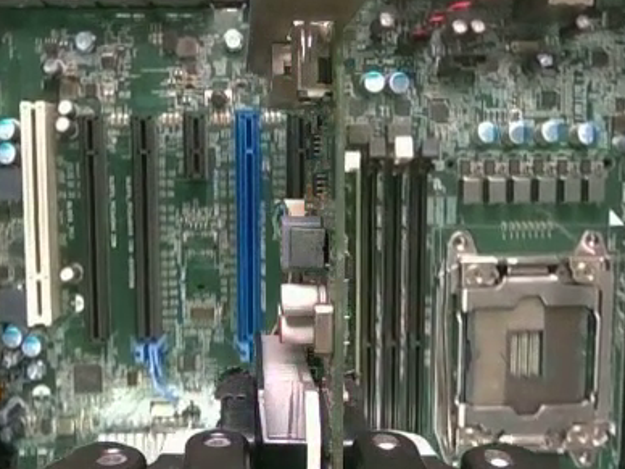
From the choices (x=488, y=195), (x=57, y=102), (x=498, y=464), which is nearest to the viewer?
(x=498, y=464)

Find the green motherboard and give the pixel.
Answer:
(171,137)

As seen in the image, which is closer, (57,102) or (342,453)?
(342,453)

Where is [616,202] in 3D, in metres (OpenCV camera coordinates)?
(0.126, -0.014, 0.276)

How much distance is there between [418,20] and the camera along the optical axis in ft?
0.833

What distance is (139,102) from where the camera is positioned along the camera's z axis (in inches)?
9.66

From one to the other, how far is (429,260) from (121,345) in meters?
0.131

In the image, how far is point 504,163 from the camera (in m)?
0.267

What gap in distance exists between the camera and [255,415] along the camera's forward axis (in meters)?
0.126

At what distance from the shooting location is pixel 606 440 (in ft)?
0.940

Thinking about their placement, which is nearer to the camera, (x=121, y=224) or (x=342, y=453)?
(x=342, y=453)

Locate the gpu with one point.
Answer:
(303, 8)

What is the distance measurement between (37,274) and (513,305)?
0.190 metres

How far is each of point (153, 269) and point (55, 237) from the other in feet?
0.133

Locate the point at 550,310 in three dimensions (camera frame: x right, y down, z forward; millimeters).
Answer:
(98, 31, 275)

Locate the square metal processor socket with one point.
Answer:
[533,347]

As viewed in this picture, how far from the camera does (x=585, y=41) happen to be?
26.7 cm

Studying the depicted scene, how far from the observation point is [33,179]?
23.0cm

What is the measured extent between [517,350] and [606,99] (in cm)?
11.0

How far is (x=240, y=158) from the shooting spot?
244 mm
